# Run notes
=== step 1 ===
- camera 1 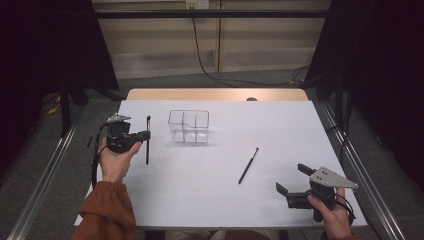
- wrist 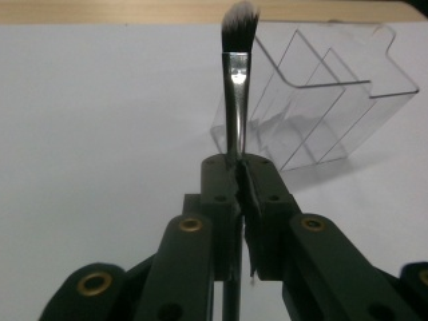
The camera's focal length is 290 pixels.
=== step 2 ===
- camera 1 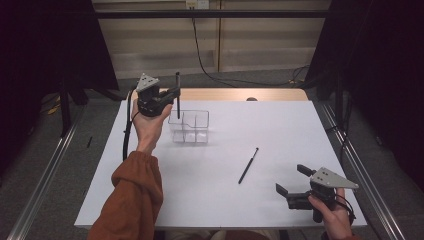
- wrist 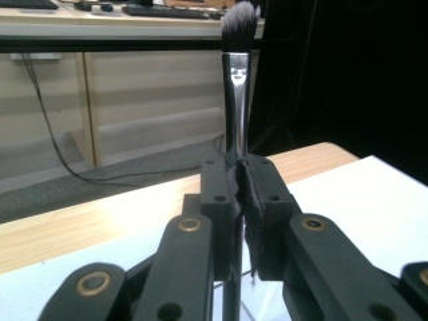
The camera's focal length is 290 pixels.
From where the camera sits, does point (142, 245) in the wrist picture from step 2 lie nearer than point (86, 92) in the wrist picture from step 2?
yes
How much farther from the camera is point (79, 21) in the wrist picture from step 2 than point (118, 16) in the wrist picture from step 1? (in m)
0.723 m
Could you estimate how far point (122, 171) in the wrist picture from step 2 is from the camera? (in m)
around 1.568 m
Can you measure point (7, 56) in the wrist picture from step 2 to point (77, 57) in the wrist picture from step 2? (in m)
around 0.244 m
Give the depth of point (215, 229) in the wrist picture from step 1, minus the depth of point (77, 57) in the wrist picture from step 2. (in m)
-1.104 m
